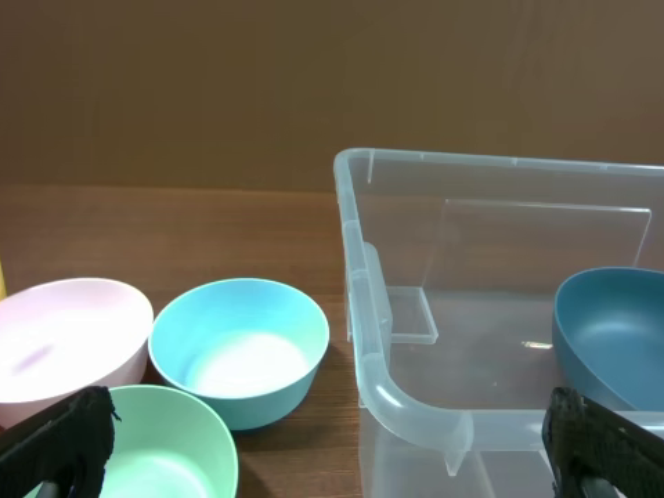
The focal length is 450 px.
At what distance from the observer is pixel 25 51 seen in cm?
51.2

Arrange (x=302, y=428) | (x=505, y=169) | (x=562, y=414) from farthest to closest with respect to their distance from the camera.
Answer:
(x=505, y=169)
(x=302, y=428)
(x=562, y=414)

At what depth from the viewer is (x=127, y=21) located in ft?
1.648

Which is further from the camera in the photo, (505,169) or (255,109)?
(255,109)

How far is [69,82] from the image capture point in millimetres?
532

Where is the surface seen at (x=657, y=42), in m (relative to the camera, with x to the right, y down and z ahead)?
(0.398, -0.252, 0.543)

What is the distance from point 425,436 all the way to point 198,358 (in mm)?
242

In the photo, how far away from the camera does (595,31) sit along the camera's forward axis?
1.749 feet

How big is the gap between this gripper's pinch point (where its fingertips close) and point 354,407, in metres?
0.227

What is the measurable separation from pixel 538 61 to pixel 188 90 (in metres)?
0.430

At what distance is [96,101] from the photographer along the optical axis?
0.545 metres

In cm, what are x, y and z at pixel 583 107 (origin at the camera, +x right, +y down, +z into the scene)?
(32.7, -18.5, 58.2)

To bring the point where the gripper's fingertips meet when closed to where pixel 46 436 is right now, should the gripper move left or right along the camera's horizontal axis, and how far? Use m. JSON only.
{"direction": "left", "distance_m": 0.046}

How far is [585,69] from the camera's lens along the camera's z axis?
55.7 centimetres

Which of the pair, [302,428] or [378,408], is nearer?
[378,408]

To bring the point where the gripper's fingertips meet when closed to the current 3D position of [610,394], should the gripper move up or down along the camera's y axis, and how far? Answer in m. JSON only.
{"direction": "down", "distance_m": 0.048}

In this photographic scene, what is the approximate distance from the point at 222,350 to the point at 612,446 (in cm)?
30.6

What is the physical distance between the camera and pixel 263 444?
0.918 feet

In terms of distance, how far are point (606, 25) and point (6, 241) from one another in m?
0.722

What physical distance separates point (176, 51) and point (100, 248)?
0.243 metres

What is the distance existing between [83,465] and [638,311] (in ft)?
1.327

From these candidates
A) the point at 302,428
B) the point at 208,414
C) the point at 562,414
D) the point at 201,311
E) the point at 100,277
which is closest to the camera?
the point at 562,414

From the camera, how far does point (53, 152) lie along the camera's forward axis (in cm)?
57.4

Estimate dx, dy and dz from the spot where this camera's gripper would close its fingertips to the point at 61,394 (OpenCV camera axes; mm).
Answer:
(-152, 49, 157)

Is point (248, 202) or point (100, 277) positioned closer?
point (100, 277)

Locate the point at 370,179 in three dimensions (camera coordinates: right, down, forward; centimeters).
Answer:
(3.2, -5.8, 37.5)

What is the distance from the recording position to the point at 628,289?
36.3 cm
